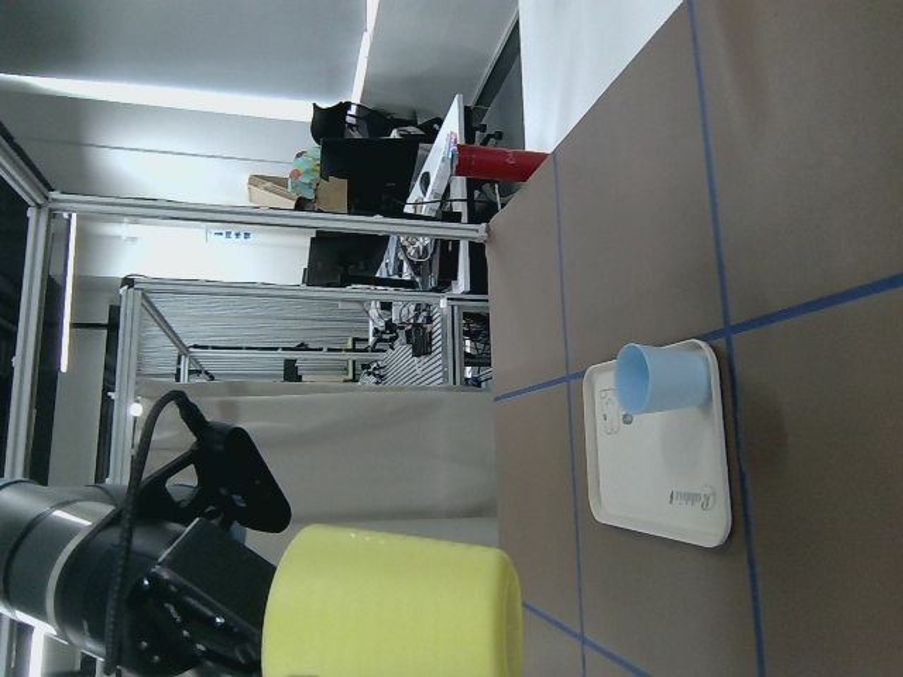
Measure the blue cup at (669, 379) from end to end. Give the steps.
True size ≈ 9.9 cm
Edge pixels: (615, 379), (710, 379)
Apparent size = 710 − 615 = 95 px
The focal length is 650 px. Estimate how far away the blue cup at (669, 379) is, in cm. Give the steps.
Distance = focal length × true size / apparent size = 650 × 9.9 / 95 = 67.7 cm
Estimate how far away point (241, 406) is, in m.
1.84
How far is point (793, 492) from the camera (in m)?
0.58
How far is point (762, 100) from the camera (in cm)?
63.4
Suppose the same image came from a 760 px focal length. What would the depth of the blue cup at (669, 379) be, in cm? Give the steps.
Distance = focal length × true size / apparent size = 760 × 9.9 / 95 = 79.2 cm
